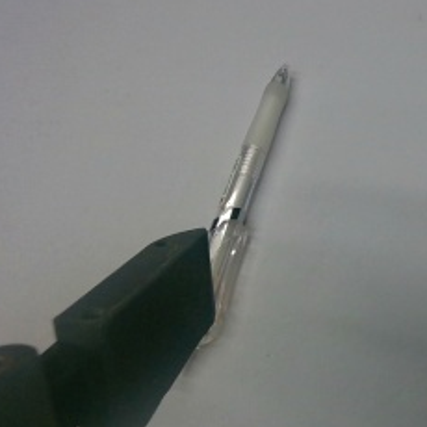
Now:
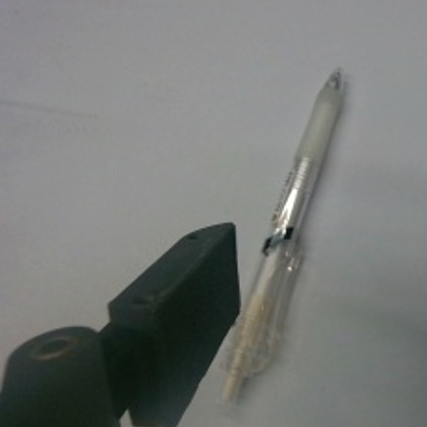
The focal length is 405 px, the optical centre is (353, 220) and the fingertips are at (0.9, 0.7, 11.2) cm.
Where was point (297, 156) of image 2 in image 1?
[245, 144]
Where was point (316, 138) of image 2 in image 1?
[264, 127]
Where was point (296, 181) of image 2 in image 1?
[243, 166]
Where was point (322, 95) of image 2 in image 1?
[268, 89]
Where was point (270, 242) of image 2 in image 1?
[216, 222]
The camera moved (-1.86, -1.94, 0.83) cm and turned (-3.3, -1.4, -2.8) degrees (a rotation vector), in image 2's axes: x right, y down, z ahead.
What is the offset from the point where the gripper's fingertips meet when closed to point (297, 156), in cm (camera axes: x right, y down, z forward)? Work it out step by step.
Same point in image 1: (245, 144)
Lens distortion: small
With the camera's turn undone = (245, 144) rotated by (3.3, 1.4, 2.8) degrees = (259, 115)
Parallax in y = 115 - 156 = -41 px
Pixels from centre = 115 - 220 = -105 px
Depth = (focal length · move down - pixels from centre · move ahead) / parallax = (405 · (-1.94) - (-105) · 0.83) / (-41) = (-785.7 - (-87.15)) / (-41) = -698.55 / (-41) = 17.0 cm
Right of the camera = (x - centre x) · depth / focal length = (297 - 353) · 17.0 / 405 = -2.4 cm
Down from the camera = (y - centre y) · depth / focal length = (156 - 220) · 17.0 / 405 = -2.7 cm
Offset = (right, down, depth) - fingertips = (-2.4, -2.7, 17.0) - (0.9, 0.7, 11.2) = (-3.3, -3.4, 5.8) cm
If I closed now, would that point be between the fingertips? no
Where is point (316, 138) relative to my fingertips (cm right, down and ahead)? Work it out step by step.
Same point in image 1: (264, 127)
Lens distortion: small
With the camera's turn undone = (264, 127) rotated by (3.3, 1.4, 2.8) degrees = (278, 99)
Parallax in y = 99 - 138 = -39 px
Pixels from centre = 99 - 220 = -121 px
Depth = (focal length · move down - pixels from centre · move ahead) / parallax = (405 · (-1.94) - (-121) · 0.83) / (-39) = (-785.7 - (-100.43)) / (-39) = -685.27 / (-39) = 17.6 cm
Right of the camera = (x - centre x) · depth / focal length = (316 - 353) · 17.6 / 405 = -1.6 cm
Down from the camera = (y - centre y) · depth / focal length = (138 - 220) · 17.6 / 405 = -3.6 cm
Offset = (right, down, depth) - fingertips = (-1.6, -3.6, 17.6) - (0.9, 0.7, 11.2) = (-2.5, -4.3, 6.4) cm
If I closed now, would that point be between the fingertips? no
